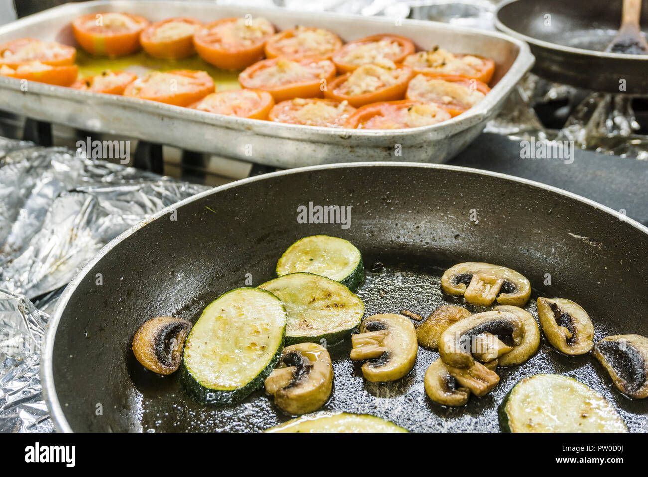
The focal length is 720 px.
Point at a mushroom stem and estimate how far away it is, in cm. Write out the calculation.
Pixel: (475, 378)
Edges: (447, 371), (496, 383)
Apparent size = √((496 - 447)² + (383 - 371)²) = 50 px
Real size ≈ 2.0 cm
Depth = focal length × real size / apparent size = 720 × 2.0 / 50 = 28.8 cm
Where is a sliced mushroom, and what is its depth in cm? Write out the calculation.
Pixel: (486, 284)
Edges: (441, 277), (530, 291)
Apparent size = √((530 - 441)² + (291 - 277)²) = 90 px
Real size ≈ 4.1 cm
Depth = focal length × real size / apparent size = 720 × 4.1 / 90 = 32.8 cm
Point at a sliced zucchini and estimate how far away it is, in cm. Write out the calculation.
Pixel: (337, 423)
Edges: (266, 429), (405, 429)
Apparent size = 405 - 266 = 139 px
Real size ≈ 5.1 cm
Depth = focal length × real size / apparent size = 720 × 5.1 / 139 = 26.4 cm
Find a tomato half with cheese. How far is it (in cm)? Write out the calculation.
Pixel: (397, 115)
Edges: (347, 120), (448, 114)
Apparent size = √((448 - 347)² + (120 - 114)²) = 101 px
Real size ≈ 5.9 cm
Depth = focal length × real size / apparent size = 720 × 5.9 / 101 = 42.1 cm
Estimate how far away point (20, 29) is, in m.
0.520
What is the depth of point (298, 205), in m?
0.360
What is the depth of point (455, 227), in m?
0.359
